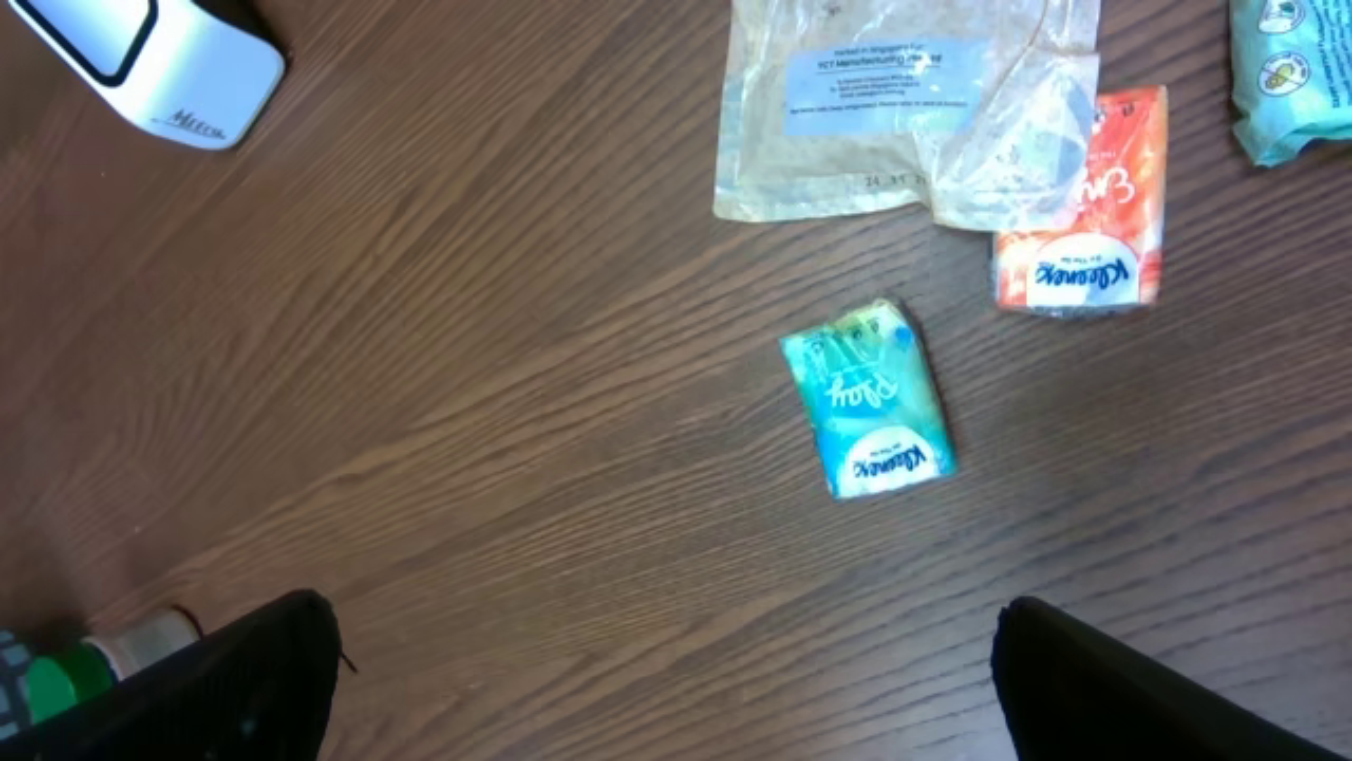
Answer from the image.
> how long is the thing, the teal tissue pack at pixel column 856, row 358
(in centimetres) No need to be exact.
7 centimeters
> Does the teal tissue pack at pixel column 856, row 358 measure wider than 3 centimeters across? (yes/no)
yes
